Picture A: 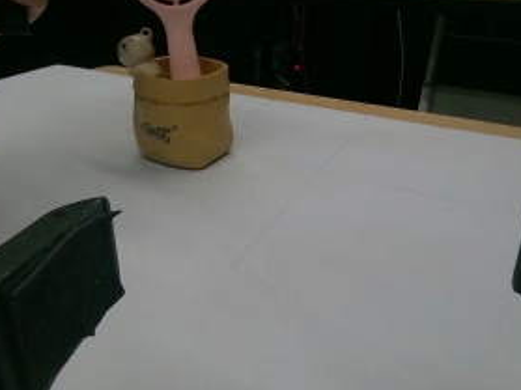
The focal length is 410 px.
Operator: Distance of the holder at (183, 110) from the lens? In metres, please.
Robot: 0.315
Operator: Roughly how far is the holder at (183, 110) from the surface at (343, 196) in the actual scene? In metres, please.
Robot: 0.137
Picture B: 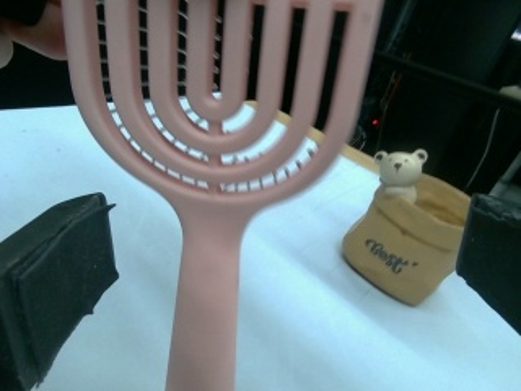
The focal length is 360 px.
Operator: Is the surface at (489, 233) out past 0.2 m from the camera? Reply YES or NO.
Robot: NO.
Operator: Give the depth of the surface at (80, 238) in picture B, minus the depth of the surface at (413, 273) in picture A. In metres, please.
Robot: -0.152
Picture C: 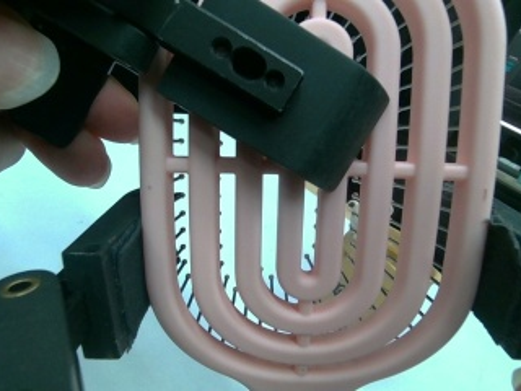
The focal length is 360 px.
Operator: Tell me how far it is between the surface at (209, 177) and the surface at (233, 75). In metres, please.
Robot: 0.030
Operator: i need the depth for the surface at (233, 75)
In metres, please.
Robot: 0.063
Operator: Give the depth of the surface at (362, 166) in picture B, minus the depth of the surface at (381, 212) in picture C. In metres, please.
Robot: 0.405
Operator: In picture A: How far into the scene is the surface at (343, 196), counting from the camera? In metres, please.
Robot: 0.299
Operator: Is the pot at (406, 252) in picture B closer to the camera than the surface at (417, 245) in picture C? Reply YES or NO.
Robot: NO.
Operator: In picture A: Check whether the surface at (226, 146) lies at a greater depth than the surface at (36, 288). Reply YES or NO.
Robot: YES.
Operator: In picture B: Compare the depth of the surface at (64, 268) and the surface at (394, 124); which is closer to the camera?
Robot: surface at (64, 268)
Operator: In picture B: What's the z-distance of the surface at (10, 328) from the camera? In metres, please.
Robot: 0.055
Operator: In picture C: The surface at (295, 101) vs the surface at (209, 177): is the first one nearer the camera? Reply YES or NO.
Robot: YES.
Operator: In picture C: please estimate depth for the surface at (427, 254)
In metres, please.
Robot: 0.075
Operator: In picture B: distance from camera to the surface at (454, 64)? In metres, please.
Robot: 1.442
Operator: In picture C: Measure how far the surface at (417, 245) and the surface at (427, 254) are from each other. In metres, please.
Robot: 0.003
